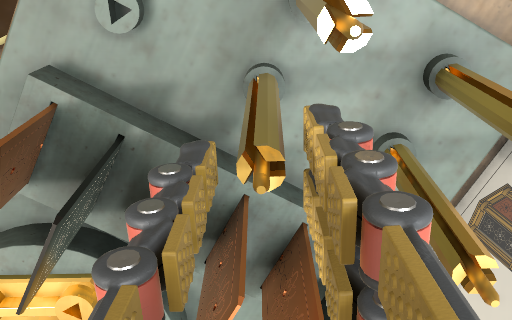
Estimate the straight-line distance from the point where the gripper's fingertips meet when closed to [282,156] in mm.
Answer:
15

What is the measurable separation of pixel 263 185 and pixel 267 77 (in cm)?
13.4

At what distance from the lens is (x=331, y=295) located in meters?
0.130

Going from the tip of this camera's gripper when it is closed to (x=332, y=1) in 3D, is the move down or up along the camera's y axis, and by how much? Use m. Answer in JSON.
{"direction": "up", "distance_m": 0.070}

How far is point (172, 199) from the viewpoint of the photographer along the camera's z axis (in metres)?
0.139

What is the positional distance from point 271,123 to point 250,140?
0.52 inches

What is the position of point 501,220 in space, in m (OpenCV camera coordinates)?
(0.167, 0.041, 0.321)

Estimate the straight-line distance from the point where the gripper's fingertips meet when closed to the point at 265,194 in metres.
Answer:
0.139

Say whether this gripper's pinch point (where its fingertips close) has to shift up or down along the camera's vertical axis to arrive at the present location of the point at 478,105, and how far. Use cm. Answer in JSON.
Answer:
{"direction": "up", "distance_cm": 3.5}

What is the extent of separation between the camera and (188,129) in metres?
0.323

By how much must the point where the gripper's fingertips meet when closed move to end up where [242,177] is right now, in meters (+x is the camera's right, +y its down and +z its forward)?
(-0.007, -0.001, 0.011)

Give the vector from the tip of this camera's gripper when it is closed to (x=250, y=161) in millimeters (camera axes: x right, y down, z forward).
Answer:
(-4, -7, 11)

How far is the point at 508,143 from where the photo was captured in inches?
12.89

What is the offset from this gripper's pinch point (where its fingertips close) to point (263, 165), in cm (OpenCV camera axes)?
(0.1, -0.6, 0.6)

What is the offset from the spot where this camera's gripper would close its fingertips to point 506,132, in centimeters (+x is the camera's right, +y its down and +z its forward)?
(10.9, -2.0, 3.8)

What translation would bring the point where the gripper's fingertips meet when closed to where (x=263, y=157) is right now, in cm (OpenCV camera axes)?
(0.1, -0.9, 0.8)

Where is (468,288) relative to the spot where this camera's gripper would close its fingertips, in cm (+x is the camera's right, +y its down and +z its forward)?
(8.8, 4.6, 3.0)

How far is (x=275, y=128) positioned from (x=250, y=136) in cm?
1.1

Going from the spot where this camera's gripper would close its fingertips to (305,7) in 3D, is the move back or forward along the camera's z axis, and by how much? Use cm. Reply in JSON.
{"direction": "forward", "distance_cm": 3.9}

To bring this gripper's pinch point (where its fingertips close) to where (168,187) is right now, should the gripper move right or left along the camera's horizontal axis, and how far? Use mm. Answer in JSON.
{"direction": "left", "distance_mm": 29}
